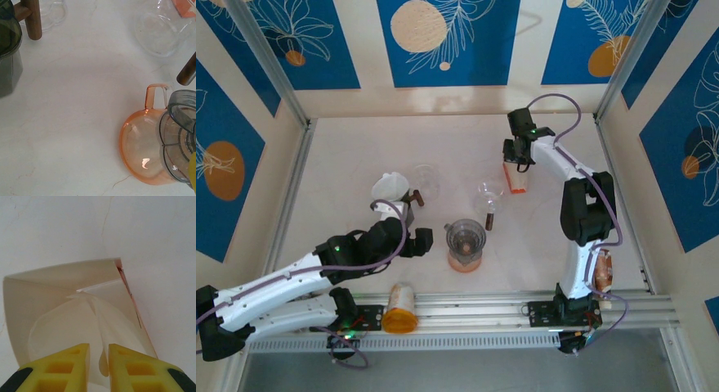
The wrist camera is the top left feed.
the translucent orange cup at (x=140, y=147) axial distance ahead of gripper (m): 0.148
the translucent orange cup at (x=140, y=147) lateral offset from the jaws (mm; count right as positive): +72
